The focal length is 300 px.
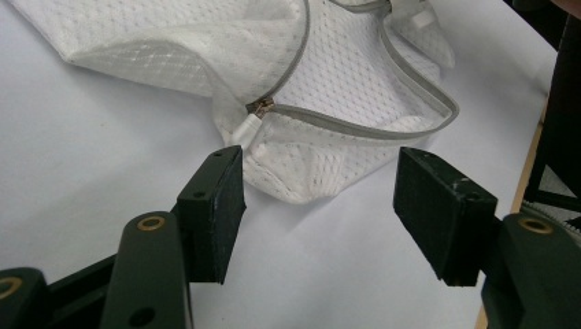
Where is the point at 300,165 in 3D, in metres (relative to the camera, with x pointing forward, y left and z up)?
(0.165, -0.007, -0.001)

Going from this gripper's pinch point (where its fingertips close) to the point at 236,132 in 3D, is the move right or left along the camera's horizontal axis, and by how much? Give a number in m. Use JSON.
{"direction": "left", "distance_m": 0.037}

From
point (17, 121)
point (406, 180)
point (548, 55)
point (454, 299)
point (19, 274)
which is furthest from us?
point (548, 55)

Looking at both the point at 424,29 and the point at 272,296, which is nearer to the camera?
the point at 272,296

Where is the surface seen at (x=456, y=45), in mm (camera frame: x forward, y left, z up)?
(284, -162, 114)

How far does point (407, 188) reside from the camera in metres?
0.097

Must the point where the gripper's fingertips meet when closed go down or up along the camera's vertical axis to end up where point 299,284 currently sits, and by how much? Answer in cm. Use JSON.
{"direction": "down", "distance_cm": 5.1}

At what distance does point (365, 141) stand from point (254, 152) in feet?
0.222

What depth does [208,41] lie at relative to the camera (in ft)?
0.395

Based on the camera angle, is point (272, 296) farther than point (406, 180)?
Yes

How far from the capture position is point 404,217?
0.324 ft

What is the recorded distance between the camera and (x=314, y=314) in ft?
0.452

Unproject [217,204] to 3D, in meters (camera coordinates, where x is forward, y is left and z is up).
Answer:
(0.074, 0.018, -0.010)

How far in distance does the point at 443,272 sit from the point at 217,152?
0.076m

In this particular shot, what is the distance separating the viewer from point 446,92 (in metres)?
0.248

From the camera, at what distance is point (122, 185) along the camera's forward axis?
0.129m

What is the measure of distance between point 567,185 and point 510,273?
1626mm

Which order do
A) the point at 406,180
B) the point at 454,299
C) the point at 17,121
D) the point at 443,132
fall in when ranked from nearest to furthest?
the point at 406,180 < the point at 17,121 < the point at 454,299 < the point at 443,132

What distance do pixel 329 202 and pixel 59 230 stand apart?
123 mm

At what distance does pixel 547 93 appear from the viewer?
31.7cm

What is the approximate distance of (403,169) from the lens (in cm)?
10.0

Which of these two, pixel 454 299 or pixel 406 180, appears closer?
pixel 406 180

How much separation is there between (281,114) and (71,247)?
0.346 feet

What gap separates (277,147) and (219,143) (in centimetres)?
3.1

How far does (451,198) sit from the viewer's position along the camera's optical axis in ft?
0.243

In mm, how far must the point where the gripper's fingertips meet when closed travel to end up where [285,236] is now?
47

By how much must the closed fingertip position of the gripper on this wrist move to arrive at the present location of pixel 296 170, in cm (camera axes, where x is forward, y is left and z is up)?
(5.1, 0.7, 0.3)
